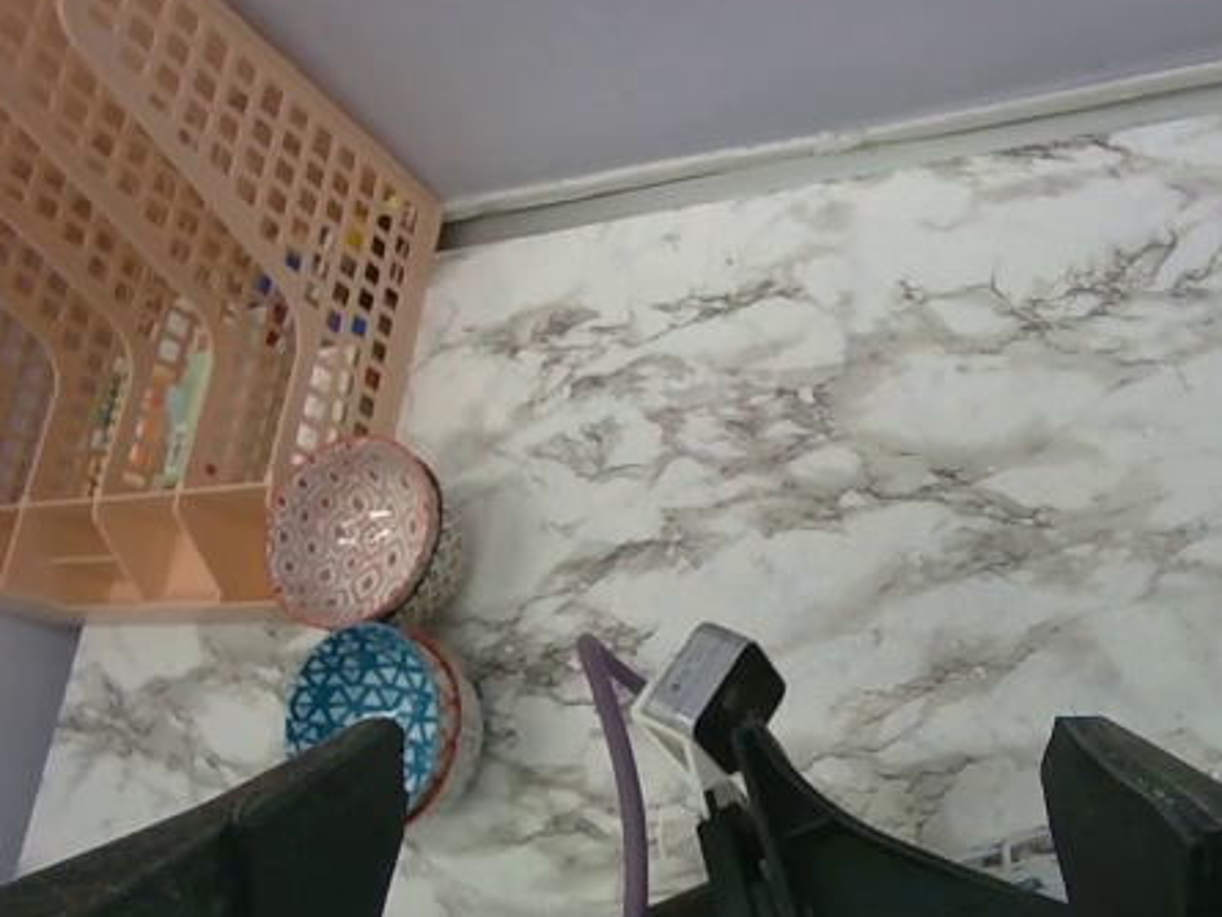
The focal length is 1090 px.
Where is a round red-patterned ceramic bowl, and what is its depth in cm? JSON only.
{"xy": [358, 514], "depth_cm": 64.7}
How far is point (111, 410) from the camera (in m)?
0.81
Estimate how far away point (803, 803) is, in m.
0.33
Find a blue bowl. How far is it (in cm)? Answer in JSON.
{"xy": [363, 671], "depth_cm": 59.9}
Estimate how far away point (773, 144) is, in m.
0.68
